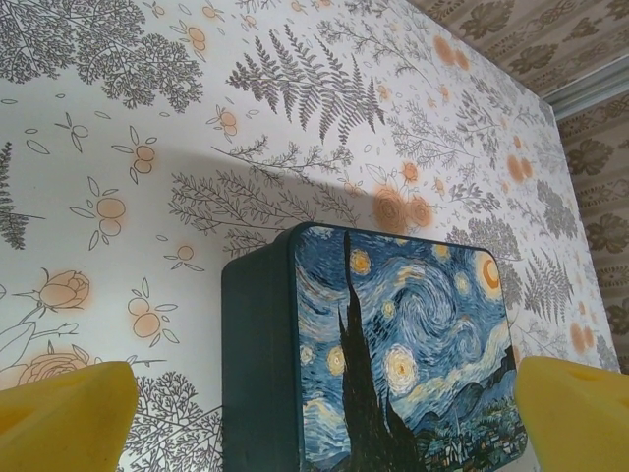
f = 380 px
Which is the more distant of the box at [393, 355] and the surface at [472, 95]?

the surface at [472, 95]

Judge whether the surface at [353, 262] lies more than 0.09m away from the camera. Return a boolean.

true

The surface at [71, 155] — depth? A rough figure will do.

approx. 0.19m

Ranking the surface at [489, 94] and the surface at [339, 356] by distance from the camera, which comes out farther?

the surface at [489, 94]

What's the camera's distance to the surface at [95, 95]? A rough figure will do.

approx. 0.20m

